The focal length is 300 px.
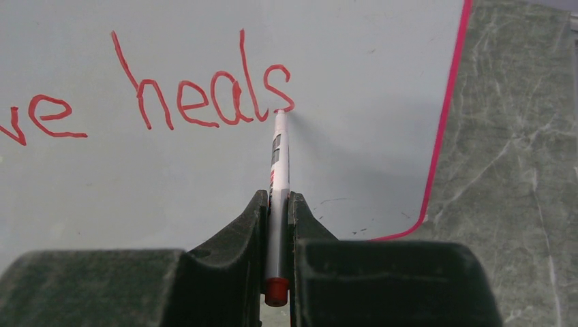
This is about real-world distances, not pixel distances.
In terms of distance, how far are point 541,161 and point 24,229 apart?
1.859 feet

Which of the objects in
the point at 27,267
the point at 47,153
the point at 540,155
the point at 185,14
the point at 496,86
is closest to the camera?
the point at 27,267

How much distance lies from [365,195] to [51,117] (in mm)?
248

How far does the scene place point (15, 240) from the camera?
23.8 cm

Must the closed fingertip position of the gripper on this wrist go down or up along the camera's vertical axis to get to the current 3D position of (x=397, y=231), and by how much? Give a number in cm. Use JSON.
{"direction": "down", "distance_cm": 5.6}

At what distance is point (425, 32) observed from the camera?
0.639 feet

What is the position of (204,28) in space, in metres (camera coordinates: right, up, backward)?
(-0.053, 0.080, -0.175)

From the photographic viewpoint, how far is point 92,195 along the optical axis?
22.7cm

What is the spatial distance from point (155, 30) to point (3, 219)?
19.5cm

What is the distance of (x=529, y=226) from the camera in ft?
1.18

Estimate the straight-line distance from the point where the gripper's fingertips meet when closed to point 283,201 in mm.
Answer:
16

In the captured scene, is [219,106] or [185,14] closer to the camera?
[185,14]

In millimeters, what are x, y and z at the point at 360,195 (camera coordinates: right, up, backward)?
(62, -31, -275)

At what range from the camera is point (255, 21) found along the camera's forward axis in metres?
0.18

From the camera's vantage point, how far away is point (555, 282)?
0.34 meters

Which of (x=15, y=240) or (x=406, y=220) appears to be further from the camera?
(x=406, y=220)

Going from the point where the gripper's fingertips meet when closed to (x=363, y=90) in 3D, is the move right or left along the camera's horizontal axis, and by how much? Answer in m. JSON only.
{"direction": "right", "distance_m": 0.056}

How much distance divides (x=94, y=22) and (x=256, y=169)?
13.9cm

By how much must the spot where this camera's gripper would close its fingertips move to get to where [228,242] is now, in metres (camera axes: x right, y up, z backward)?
(-0.013, -0.005, 0.063)

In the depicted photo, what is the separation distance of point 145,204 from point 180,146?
64 mm

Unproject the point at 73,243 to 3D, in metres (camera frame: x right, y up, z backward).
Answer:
(-0.188, -0.070, -0.250)

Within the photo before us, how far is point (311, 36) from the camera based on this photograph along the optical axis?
18.7cm

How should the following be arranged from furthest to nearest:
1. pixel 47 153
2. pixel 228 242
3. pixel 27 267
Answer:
pixel 47 153 > pixel 228 242 > pixel 27 267

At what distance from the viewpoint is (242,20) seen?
17.6 cm

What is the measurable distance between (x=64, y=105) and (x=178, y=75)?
7.6cm

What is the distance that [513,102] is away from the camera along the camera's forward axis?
1.352 feet

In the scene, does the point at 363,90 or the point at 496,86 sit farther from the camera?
the point at 496,86
